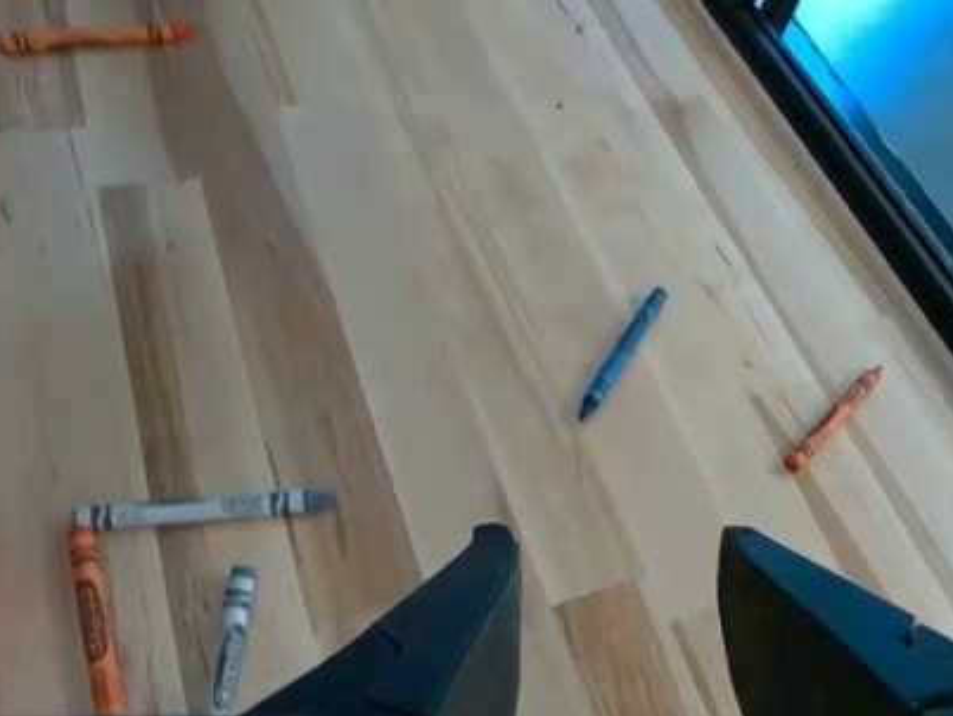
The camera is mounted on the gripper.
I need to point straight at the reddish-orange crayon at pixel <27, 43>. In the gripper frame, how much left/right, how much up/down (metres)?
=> You'd move 0.279 metres to the left and 0.102 metres up.
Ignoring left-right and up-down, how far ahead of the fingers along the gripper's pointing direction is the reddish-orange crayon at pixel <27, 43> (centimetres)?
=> Around 32.7 centimetres to go.
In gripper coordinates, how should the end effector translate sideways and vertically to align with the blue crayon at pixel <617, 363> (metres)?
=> In the gripper frame, pointing the fingers straight at the blue crayon at pixel <617, 363> calls for a shift of 0.016 metres to the right and 0.045 metres down.
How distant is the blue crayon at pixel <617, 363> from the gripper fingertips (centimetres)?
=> 26.2 centimetres.
